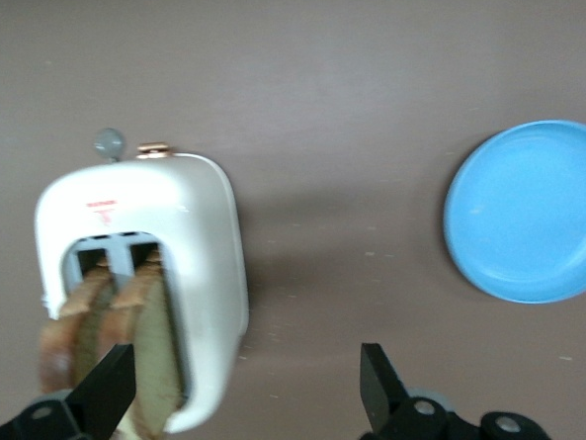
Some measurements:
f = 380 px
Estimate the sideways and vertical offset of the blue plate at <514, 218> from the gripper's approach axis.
0.276 m right, 0.027 m up.
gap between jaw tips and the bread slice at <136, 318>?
About 0.111 m.
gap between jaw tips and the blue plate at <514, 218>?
About 0.380 m.
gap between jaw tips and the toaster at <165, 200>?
About 0.145 m.
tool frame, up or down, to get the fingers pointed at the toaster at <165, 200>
Up.
